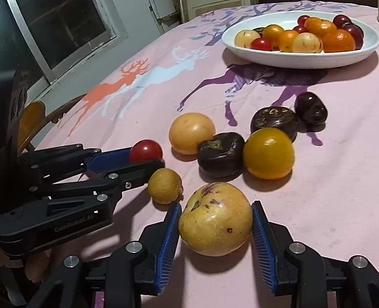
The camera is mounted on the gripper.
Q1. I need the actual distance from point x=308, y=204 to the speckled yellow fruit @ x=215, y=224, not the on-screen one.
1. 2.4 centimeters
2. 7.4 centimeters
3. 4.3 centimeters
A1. 2.

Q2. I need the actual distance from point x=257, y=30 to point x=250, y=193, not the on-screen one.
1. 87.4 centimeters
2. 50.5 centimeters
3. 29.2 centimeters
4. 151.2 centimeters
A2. 3.

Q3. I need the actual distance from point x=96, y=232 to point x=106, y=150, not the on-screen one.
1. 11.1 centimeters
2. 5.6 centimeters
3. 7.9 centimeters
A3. 1.

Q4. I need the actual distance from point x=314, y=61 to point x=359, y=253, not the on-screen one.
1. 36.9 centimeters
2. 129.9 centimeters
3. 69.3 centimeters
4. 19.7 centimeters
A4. 4.

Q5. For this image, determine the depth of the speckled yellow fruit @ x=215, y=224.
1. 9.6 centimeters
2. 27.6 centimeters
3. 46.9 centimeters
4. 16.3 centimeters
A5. 1.

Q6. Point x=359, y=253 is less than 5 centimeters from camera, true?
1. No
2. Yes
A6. 1.

